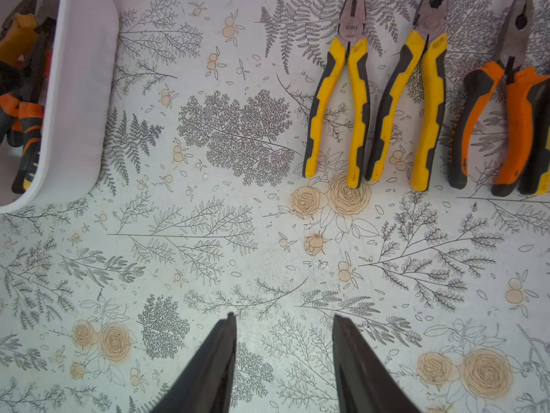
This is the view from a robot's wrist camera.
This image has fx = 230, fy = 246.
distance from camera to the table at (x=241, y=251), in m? 0.237 meters.
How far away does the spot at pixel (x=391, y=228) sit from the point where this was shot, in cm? 21.2 centimeters.
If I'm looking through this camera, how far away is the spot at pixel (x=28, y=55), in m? 0.248 meters.
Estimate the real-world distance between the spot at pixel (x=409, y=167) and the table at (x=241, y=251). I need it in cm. 17.8 centimeters.
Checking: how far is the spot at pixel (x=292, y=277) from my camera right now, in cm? 22.7 centimeters.
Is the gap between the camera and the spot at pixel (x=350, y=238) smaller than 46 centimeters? Yes.
